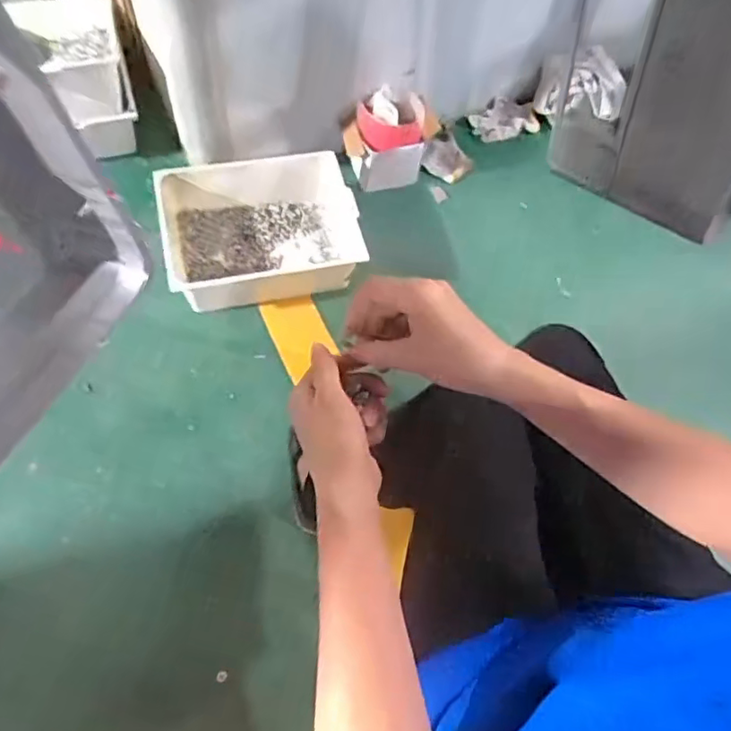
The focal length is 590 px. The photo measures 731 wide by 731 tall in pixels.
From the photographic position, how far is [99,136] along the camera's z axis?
3.896ft

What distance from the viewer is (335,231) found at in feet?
3.913

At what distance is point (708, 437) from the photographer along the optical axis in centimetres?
38.0

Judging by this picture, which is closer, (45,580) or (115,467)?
(45,580)

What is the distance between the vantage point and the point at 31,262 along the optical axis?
542 mm

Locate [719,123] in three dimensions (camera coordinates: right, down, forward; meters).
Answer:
(0.339, -0.232, 0.564)

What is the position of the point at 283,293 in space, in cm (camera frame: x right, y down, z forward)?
(-15.6, -13.7, 112.4)

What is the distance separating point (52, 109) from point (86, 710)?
729 mm

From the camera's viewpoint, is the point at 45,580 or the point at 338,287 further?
the point at 338,287

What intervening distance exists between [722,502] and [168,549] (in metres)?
0.740

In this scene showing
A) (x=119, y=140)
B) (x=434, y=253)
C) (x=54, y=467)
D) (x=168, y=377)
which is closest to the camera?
(x=54, y=467)

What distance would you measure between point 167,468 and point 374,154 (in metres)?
0.727

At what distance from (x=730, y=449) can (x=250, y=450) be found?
76.5 centimetres

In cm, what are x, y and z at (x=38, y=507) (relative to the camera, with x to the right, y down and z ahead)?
(-51.0, 22.1, 92.0)

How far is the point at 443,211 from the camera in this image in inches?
53.19

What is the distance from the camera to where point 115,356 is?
3.376 feet

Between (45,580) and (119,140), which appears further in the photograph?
(119,140)

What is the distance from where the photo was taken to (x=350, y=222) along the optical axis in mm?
1142

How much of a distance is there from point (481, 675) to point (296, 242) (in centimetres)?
94.4

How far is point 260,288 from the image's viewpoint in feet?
3.612

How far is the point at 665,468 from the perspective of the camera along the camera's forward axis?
0.375m

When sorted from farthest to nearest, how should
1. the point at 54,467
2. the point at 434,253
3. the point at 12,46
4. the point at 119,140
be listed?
1. the point at 434,253
2. the point at 119,140
3. the point at 54,467
4. the point at 12,46

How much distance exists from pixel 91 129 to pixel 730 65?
43.56 inches
